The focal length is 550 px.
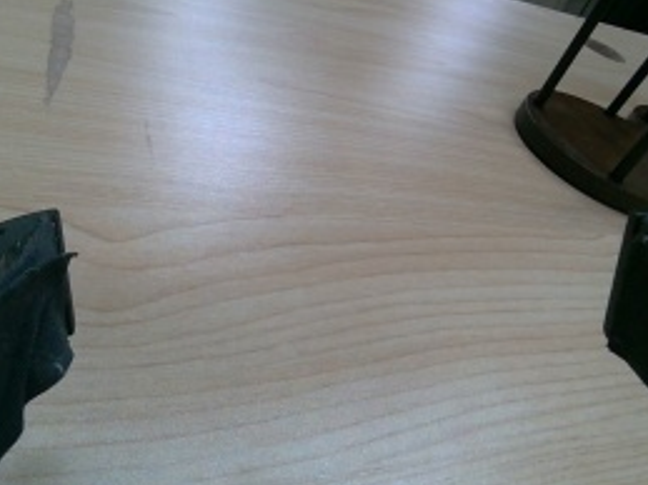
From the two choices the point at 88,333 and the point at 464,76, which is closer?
the point at 88,333

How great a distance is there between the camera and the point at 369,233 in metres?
0.202

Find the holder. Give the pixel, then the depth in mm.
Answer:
(591, 138), 314 mm

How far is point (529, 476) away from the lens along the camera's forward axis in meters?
0.152

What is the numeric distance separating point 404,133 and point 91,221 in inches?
6.31

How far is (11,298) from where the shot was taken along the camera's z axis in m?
0.065

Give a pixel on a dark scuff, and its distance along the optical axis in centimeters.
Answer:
(58,38), 22.1 centimeters

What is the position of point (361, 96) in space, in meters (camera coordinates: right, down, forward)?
(0.019, -0.076, 0.280)

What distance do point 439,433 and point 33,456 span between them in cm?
10.0

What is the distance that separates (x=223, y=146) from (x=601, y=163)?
20.3cm

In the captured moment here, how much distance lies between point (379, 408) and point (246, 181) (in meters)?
0.093

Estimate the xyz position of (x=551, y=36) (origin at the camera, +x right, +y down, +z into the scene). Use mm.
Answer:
(207, -190, 505)

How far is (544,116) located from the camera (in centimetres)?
31.4

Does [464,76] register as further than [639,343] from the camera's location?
Yes

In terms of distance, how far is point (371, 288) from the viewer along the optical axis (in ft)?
0.597

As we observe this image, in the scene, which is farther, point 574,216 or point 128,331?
point 574,216

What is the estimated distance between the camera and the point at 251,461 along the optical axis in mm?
127

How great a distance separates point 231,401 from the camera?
0.444 feet

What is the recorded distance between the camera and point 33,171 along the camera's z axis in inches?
6.48
